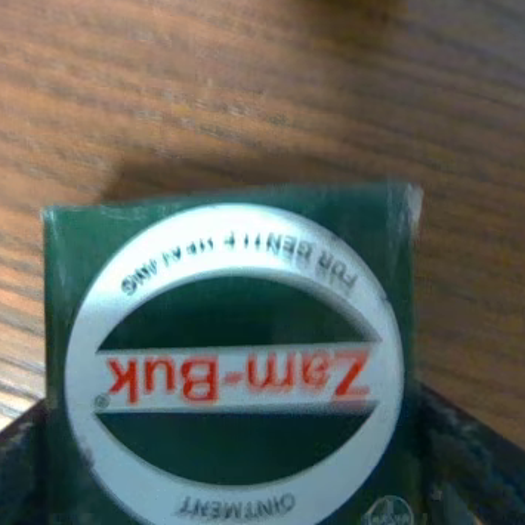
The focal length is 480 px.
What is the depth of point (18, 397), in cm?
10.3
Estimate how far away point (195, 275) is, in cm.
7.6
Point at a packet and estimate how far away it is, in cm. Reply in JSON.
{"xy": [234, 389], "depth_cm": 7.4}
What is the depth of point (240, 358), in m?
0.075
